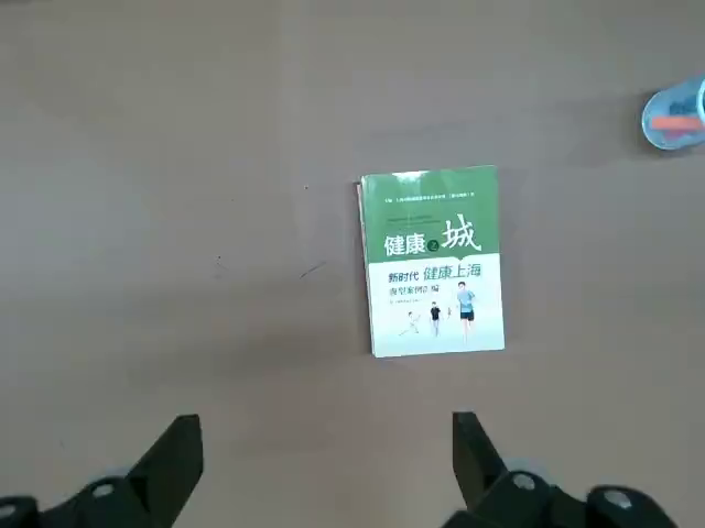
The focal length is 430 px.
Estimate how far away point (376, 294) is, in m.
0.560
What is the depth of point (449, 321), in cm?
56.3
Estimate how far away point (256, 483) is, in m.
0.629
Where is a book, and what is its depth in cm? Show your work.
Position in the image: (430, 222)
Endpoints: (426, 171), (438, 352)
Span in the image = √((438 - 426)² + (352 - 171)²) = 181 px
True span ≈ 23.8 cm
Distance = focal length · true span / span in the image = 430 · 23.8 / 181 = 56.5 cm
